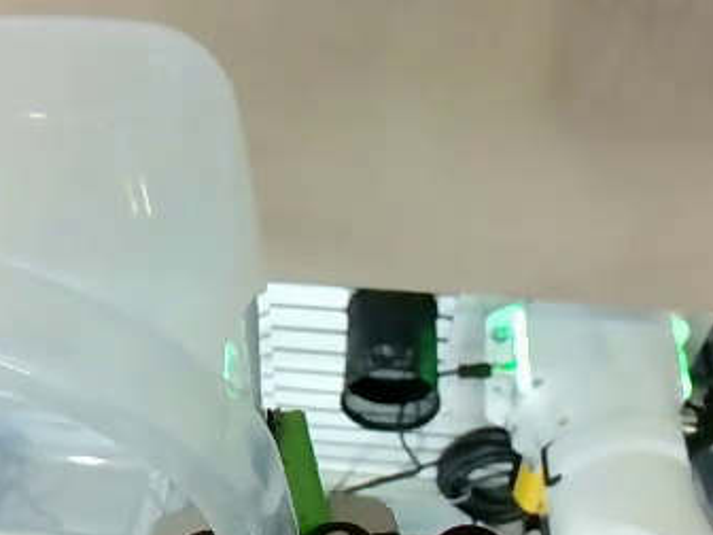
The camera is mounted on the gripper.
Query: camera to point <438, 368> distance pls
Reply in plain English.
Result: In this image, the depth of point <438, 368> is roughly 24.4 inches.
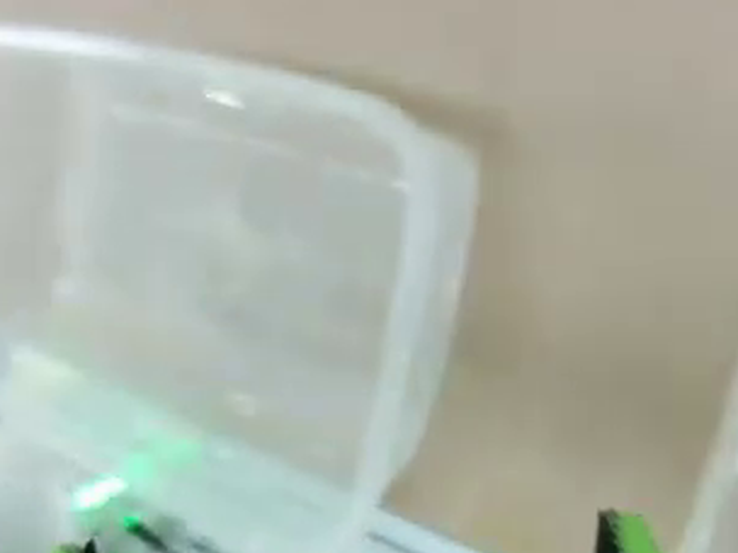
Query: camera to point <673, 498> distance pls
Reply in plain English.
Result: In this image, the depth of point <673, 498> is roughly 15.0 inches.
